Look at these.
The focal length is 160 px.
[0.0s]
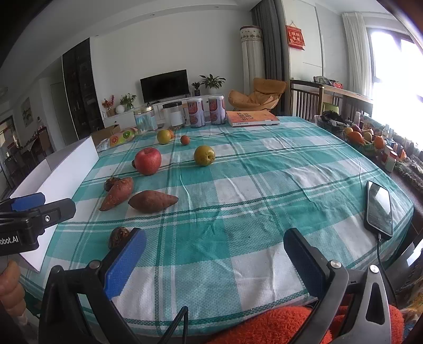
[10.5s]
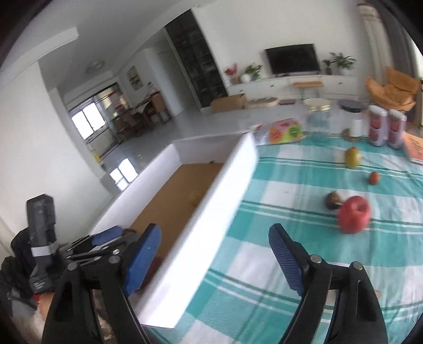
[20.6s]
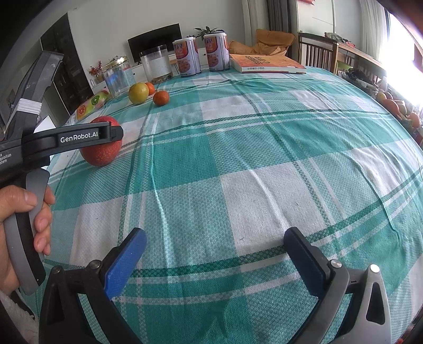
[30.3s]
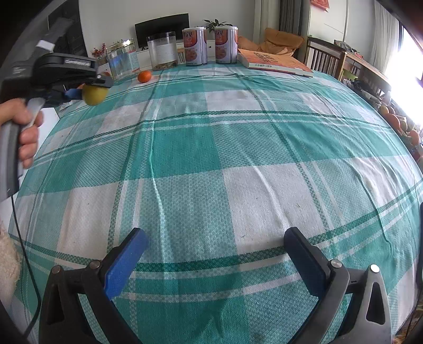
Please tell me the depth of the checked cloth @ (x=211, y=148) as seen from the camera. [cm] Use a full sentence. The range from the camera to the checked cloth @ (x=211, y=148) is 16 cm.
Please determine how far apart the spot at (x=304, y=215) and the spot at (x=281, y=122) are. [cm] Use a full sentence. The actual distance between the spot at (x=304, y=215) and the spot at (x=281, y=122) is close to 13 cm.
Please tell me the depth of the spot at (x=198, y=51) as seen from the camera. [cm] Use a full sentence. The spot at (x=198, y=51) lies at roughly 33 cm from the camera.
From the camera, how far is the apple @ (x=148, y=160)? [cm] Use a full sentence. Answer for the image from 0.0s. The z-distance from the camera to the apple @ (x=148, y=160) is 35 cm.
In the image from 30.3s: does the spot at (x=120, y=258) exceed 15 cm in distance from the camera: No.
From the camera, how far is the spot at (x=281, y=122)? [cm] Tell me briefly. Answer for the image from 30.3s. The scene depth at the spot at (x=281, y=122) is 19 cm.
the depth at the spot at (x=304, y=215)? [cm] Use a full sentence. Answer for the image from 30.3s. The range from the camera to the spot at (x=304, y=215) is 12 cm.
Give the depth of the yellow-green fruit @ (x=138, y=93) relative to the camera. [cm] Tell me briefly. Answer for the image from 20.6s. The scene depth at the yellow-green fruit @ (x=138, y=93) is 29 cm.
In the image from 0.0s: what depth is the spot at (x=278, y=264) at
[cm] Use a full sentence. From the lens, the spot at (x=278, y=264) is about 18 cm away.
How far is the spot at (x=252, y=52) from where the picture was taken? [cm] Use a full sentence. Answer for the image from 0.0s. The estimated depth of the spot at (x=252, y=52) from the camera is 205 cm.
